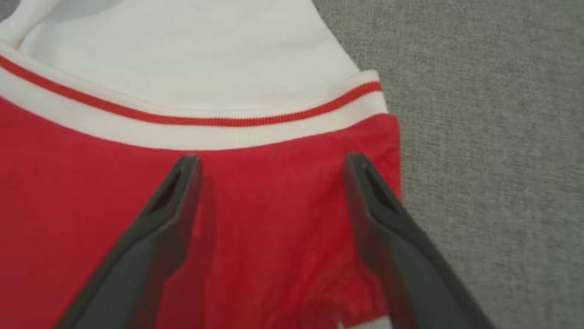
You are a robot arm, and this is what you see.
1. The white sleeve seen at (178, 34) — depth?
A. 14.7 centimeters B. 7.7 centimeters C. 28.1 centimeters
A
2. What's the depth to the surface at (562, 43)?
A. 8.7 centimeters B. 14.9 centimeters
B
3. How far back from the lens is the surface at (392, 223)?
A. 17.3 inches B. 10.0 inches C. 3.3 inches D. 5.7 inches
C
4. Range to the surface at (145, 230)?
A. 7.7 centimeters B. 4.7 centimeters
A
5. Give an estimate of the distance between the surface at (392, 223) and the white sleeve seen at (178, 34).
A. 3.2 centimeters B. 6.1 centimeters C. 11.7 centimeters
C
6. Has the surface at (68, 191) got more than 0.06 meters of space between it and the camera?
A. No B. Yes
B
